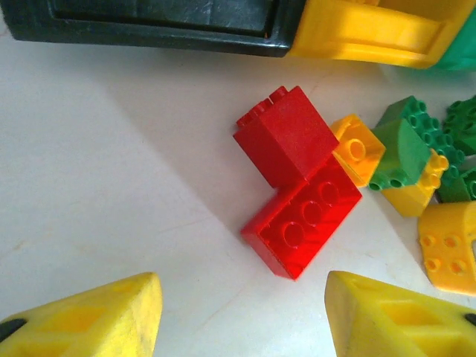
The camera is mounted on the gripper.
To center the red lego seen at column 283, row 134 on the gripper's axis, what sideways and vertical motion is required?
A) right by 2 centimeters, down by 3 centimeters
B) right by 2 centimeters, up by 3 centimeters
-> B
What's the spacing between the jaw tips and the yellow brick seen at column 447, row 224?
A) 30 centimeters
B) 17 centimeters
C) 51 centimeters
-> B
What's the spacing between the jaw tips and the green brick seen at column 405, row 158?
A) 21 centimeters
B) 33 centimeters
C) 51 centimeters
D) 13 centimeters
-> D
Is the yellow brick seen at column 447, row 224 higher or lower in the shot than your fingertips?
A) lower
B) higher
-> B
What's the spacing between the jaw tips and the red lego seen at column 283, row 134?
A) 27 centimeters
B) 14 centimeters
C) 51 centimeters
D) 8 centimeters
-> D
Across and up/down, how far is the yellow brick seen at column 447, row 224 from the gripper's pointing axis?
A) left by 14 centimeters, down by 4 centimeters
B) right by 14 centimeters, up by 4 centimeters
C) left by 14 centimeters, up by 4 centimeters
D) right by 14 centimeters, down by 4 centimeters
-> D
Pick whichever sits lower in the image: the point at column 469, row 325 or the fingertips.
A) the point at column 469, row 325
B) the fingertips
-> A
